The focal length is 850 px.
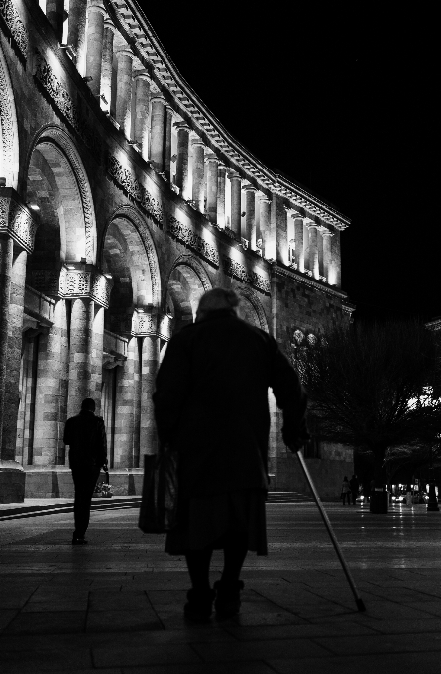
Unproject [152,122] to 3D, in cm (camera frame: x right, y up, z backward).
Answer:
(-278, 872, -3466)

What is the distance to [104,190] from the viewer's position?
27.1 m

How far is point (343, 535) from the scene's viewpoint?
13461 mm

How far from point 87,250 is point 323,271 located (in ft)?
98.5

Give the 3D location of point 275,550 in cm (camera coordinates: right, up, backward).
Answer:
(61, -239, -954)

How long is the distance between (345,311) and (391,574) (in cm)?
4753

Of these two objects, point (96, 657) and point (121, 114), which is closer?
point (96, 657)

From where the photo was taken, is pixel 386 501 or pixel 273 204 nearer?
pixel 386 501

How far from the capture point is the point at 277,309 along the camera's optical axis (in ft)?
151

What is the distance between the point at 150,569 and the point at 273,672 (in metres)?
4.12

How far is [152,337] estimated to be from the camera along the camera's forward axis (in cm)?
3155

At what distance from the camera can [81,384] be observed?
25156 mm

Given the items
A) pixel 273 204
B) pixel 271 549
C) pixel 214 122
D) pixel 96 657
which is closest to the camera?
pixel 96 657

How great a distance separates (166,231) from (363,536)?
2173 cm

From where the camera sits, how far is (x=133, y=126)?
3281 cm

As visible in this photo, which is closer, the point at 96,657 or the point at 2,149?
the point at 96,657

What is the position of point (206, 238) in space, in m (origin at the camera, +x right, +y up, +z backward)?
(-0.62, 4.39, -38.00)

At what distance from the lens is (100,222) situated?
1043 inches

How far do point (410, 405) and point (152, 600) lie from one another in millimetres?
25389

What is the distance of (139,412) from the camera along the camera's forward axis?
31422 mm

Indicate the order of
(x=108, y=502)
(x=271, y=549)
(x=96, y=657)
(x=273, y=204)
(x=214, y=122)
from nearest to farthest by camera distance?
1. (x=96, y=657)
2. (x=271, y=549)
3. (x=108, y=502)
4. (x=214, y=122)
5. (x=273, y=204)

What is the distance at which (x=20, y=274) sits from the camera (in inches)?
766

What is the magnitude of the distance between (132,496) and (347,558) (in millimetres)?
20764
